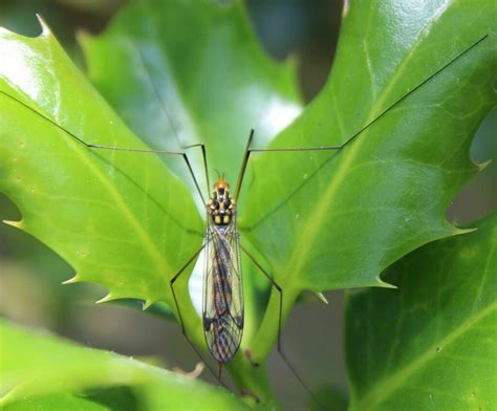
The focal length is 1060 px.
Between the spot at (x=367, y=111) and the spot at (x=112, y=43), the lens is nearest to the spot at (x=367, y=111).
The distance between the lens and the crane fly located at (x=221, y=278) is 9.2 centimeters.
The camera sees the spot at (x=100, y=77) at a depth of 10.0 centimeters.
